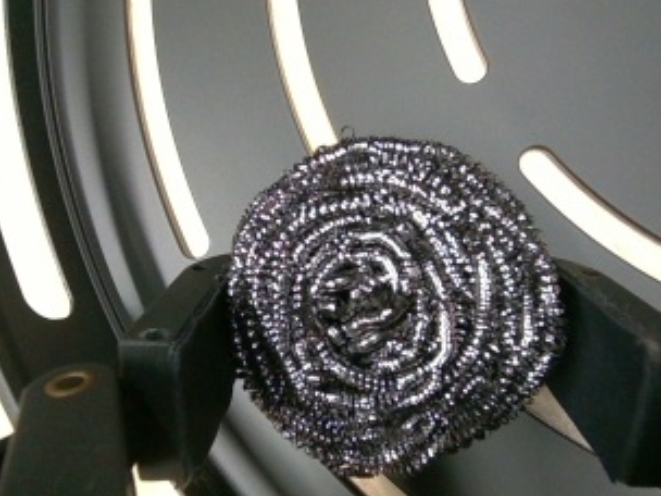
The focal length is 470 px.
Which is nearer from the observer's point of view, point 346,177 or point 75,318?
point 346,177

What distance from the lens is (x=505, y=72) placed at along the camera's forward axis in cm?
11.3

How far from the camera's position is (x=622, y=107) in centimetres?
10.8

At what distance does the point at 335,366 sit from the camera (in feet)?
0.214

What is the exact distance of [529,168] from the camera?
0.362 ft

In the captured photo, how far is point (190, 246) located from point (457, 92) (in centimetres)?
7.8

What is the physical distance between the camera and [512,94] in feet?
0.368

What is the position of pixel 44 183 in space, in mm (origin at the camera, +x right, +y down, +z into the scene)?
(-78, -18, 130)

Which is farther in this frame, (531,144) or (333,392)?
(531,144)

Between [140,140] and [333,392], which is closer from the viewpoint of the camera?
[333,392]

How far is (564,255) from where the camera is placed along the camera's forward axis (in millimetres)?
107

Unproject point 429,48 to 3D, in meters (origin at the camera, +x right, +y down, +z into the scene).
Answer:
(0.025, -0.049, 0.116)

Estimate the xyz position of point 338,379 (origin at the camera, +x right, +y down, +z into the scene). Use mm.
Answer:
(1, 18, 65)

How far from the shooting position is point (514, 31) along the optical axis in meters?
0.113

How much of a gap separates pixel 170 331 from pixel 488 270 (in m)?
0.044

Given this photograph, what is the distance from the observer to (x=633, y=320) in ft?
0.212

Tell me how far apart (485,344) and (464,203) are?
0.020 metres

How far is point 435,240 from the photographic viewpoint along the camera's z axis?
0.065m

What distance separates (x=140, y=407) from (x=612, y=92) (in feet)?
0.383

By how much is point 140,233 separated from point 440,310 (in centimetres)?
9.1

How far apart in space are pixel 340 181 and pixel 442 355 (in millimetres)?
28
